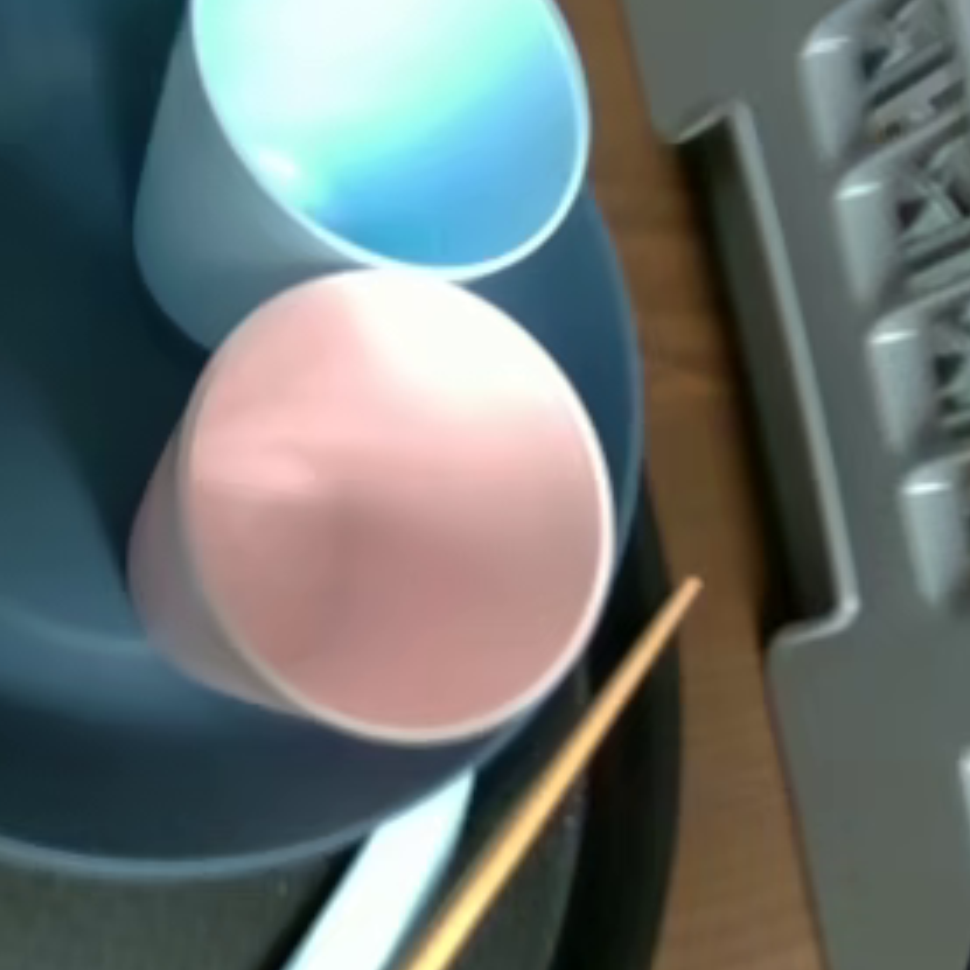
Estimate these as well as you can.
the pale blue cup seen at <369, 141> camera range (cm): 24.6
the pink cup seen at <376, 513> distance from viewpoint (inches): 8.8
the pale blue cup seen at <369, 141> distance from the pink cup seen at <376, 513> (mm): 84
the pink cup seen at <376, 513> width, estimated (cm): 7.6
